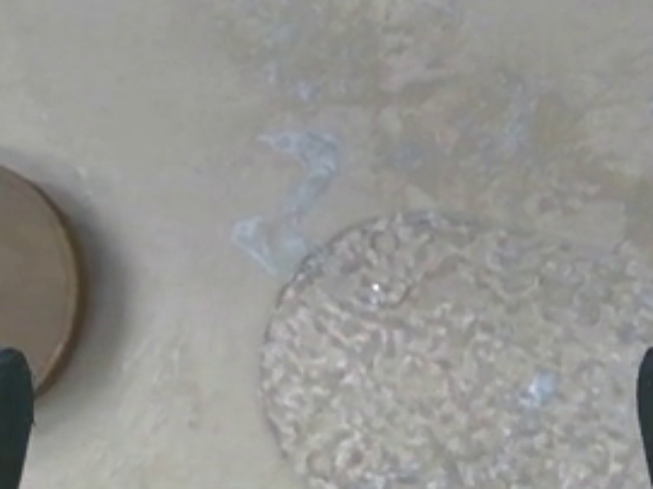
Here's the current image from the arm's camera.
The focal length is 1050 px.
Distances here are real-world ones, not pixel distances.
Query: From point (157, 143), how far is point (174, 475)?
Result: I'd say 127 millimeters.
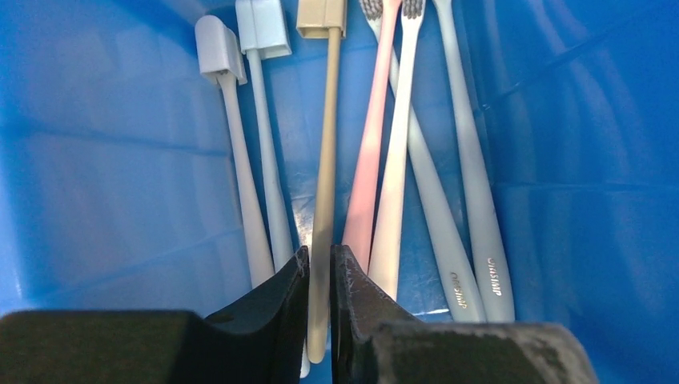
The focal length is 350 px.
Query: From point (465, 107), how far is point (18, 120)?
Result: I'd say 152 millimeters.
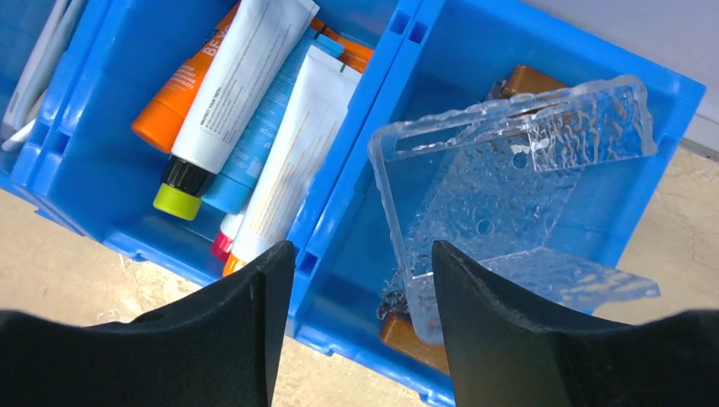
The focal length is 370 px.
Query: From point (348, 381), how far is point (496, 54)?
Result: I'd say 273 millimeters.
